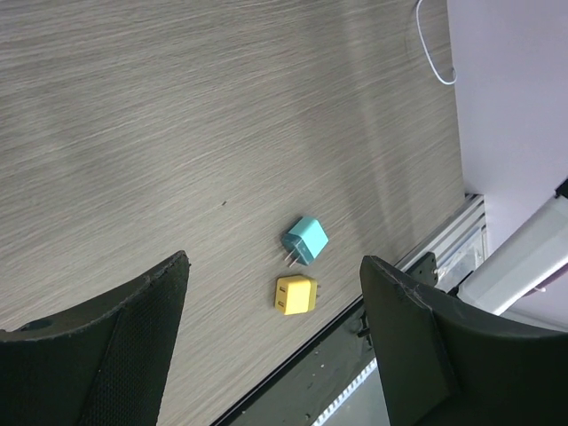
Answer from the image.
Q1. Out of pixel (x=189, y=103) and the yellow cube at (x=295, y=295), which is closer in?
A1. It looks like pixel (x=189, y=103) is nearer.

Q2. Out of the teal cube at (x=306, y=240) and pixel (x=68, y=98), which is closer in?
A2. It looks like pixel (x=68, y=98) is nearer.

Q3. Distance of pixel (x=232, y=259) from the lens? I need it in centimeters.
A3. Roughly 38.2 centimeters from the viewpoint.

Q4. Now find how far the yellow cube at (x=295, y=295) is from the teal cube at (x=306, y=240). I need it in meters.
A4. 0.066 meters or so.

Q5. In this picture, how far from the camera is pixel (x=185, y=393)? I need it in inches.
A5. Depth: 14.5 inches.

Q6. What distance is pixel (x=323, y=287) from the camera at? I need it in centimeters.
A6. Somewhere near 47.6 centimeters.

